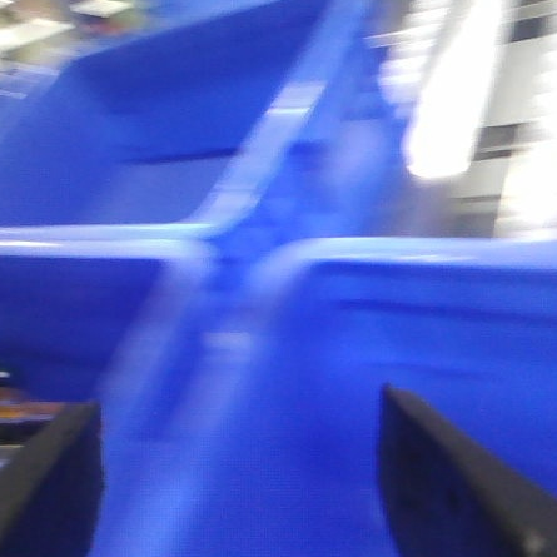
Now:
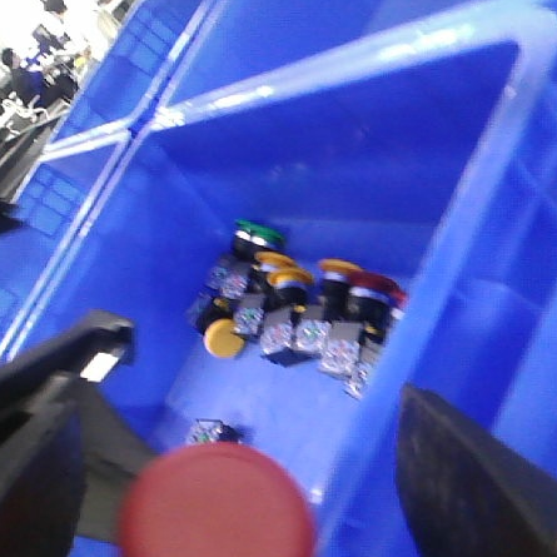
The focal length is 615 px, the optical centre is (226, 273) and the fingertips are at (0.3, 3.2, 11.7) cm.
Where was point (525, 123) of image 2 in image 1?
[178, 320]
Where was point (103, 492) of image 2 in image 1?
out of view
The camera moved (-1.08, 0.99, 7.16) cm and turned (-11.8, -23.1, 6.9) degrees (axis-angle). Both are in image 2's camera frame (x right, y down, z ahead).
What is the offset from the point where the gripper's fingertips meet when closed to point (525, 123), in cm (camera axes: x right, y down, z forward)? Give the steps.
In image 1: (178, 320)
Lens distortion: small
Without the rotation = (178, 320) rotated by (11.8, 23.1, -6.9) degrees = (433, 180)
Shift in x = 433 − 525 = -92 px
Pixels from centre = 433 − 226 = 207 px
Depth = (focal length × move right − pixels from centre × move ahead) ÷ shift = (615 × (-1.08) − 207 × 7.16) ÷ (-92) = (-664.2 − 1482.12) ÷ (-92) = -2146.32 ÷ (-92) = 23.3 cm
Right of the camera ≈ 11.2 cm
Down from the camera ≈ -5.6 cm
Offset = (right, down, depth) − fingertips = (11.2, -5.6, 23.3) − (0.3, 3.2, 11.7) = (10.9, -8.8, 11.6) cm
Is that point where the fingertips would close? no
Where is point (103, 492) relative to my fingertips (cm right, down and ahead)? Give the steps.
In image 1: out of view, so can't triangulate
Depth ≈ 17.5 cm
Right of the camera = (x − centre x) × depth ÷ focal length = (103 − 226) × 17.5 ÷ 615 = -3.5 cm
Down from the camera = (y − centre y) × depth ÷ focal length = (492 − 273) × 17.5 ÷ 615 = 6.2 cm
Offset = (right, down, depth) − fingertips = (-3.5, 6.2, 17.5) − (0.3, 3.2, 11.7) = (-3.8, 3.0, 5.8) cm
Is that point where the fingertips would close? no
